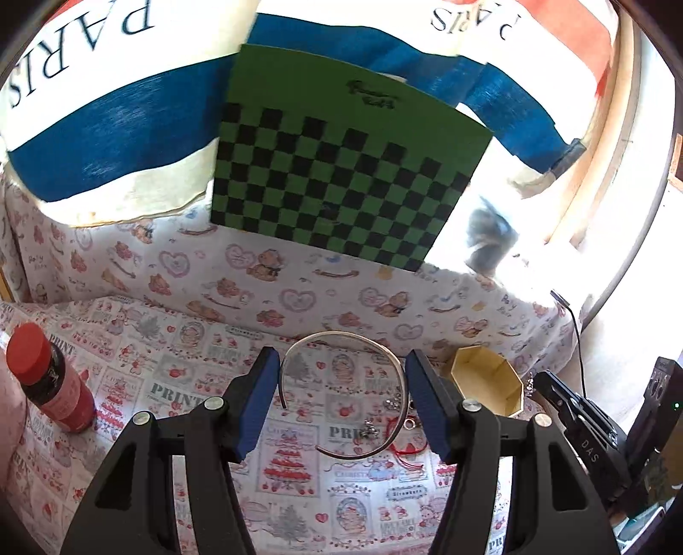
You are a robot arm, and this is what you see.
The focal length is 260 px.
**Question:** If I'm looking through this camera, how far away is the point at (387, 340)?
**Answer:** 12 in

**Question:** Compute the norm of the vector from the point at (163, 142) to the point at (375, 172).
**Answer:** 6 in

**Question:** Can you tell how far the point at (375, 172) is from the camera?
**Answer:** 6 in

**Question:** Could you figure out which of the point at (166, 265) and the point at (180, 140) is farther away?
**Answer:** the point at (166, 265)

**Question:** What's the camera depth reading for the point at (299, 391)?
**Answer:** 10 in

